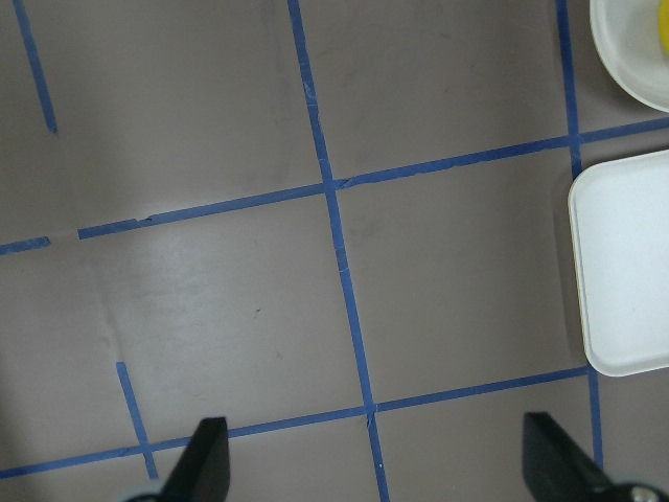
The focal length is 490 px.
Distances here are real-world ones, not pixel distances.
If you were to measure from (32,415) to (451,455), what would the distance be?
455 millimetres

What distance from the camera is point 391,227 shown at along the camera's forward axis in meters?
0.478

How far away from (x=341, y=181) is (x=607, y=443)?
41.0 cm

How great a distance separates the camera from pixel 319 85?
1.475ft

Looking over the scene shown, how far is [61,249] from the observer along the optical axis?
0.481 meters

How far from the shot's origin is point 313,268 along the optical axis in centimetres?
48.7

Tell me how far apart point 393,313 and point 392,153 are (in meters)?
0.161

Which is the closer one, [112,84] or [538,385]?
[112,84]

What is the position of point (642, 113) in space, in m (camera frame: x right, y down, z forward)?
(0.288, -0.130, 0.457)

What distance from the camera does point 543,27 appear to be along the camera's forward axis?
440mm

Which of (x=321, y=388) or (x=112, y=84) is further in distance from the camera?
(x=321, y=388)

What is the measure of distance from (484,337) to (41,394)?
0.471 meters

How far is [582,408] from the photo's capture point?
0.522 m

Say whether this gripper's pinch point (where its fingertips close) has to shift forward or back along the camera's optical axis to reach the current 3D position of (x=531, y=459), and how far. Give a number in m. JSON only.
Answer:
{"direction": "back", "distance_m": 0.020}

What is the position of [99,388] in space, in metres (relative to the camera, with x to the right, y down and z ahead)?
(-0.251, 0.145, 0.513)

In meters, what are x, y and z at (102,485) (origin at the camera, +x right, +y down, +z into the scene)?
(-0.260, 0.261, 0.539)

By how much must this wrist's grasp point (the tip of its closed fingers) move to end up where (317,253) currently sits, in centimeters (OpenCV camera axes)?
(-3.1, -5.5, 32.3)

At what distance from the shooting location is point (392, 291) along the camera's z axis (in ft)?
1.616

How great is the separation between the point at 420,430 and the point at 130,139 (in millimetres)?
419

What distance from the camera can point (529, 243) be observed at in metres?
0.483

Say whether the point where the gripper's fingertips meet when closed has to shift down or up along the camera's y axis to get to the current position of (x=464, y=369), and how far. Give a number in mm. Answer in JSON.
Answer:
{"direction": "down", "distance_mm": 67}

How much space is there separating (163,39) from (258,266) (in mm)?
227

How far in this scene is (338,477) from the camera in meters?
0.538

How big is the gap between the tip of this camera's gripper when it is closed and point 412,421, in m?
0.391

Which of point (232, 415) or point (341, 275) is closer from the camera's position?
point (341, 275)
